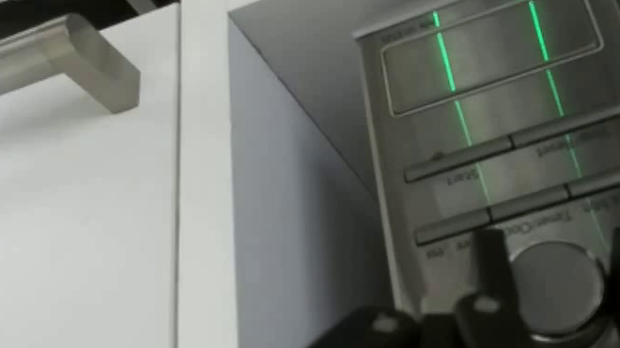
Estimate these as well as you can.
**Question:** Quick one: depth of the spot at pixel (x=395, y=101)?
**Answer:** 22.5 cm.

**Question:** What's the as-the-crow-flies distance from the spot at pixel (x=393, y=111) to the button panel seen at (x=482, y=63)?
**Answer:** 3.3 cm.

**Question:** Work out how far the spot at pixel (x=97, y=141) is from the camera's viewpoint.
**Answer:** 25.9 cm.

